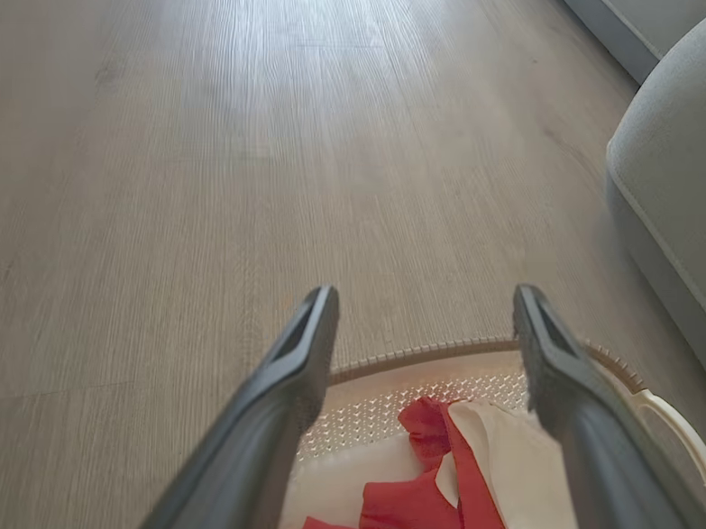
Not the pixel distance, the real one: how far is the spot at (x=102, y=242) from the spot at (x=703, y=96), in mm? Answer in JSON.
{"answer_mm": 634}
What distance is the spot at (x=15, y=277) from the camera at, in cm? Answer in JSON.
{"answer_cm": 50.9}
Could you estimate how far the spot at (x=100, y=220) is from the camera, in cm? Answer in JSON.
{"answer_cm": 55.2}
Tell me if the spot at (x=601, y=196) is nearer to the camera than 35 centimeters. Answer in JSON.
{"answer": false}
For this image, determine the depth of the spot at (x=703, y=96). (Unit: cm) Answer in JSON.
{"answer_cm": 34.0}
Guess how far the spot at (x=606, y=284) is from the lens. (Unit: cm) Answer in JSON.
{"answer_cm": 49.9}
